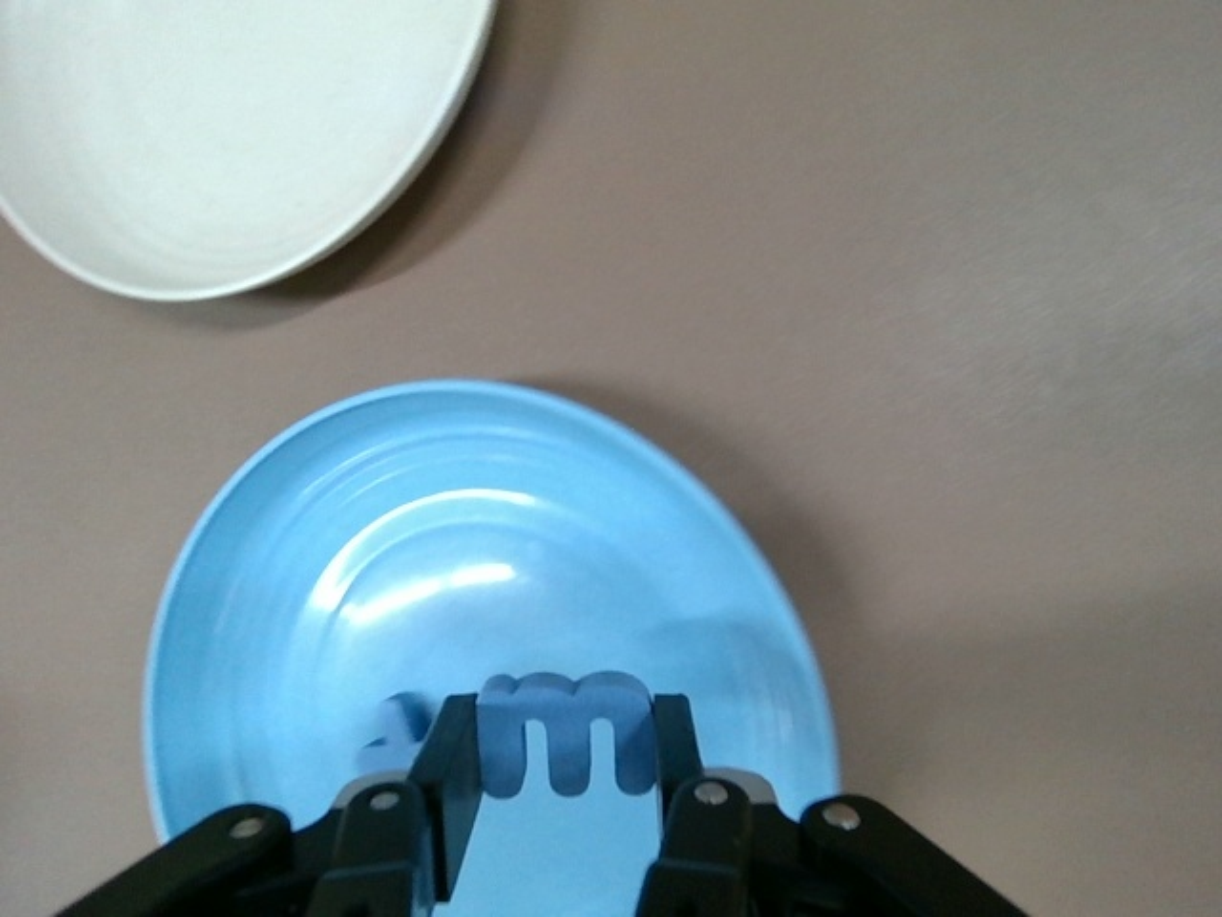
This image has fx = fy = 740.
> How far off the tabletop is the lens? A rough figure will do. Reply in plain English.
It's 20 centimetres up.
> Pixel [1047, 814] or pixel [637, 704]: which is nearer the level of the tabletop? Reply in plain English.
It's pixel [1047, 814].
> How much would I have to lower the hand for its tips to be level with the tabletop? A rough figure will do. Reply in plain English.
I'd estimate 5 centimetres.
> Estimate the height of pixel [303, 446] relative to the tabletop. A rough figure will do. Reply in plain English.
Its height is 2 centimetres.
